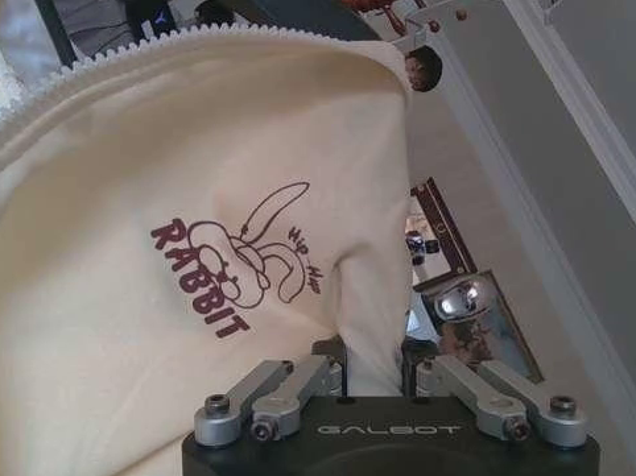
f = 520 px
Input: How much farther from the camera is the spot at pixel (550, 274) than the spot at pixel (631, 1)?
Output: 1.30 metres
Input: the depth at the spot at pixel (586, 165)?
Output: 2.84 metres
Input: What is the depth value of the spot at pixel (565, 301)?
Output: 3.47 metres
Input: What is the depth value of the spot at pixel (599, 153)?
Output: 2.68 metres
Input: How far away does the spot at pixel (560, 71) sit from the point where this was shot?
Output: 2.80 metres
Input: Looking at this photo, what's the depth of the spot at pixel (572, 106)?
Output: 2.76 metres
